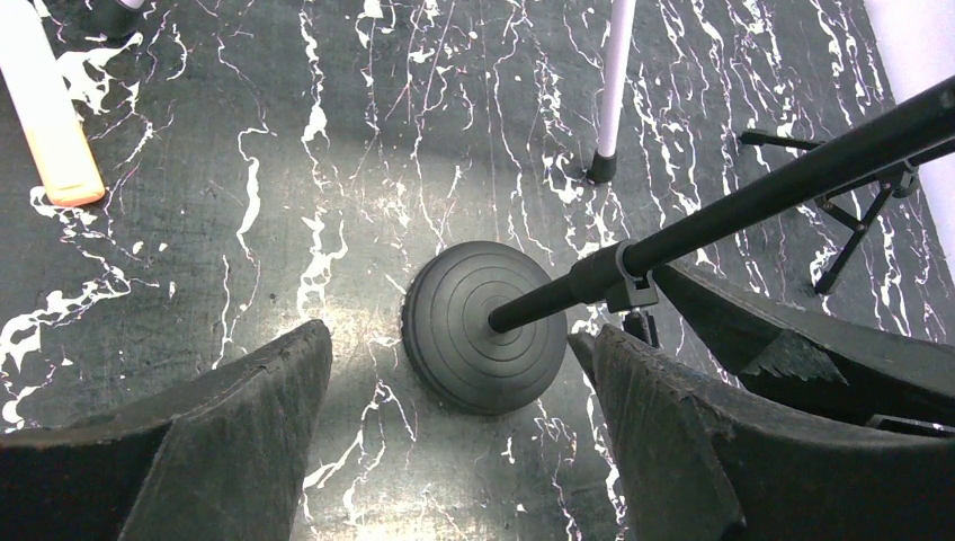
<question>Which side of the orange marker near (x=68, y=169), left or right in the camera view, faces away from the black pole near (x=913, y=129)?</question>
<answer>Left.</answer>
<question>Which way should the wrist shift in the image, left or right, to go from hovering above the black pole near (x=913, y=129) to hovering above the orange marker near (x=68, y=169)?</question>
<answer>Left.</answer>
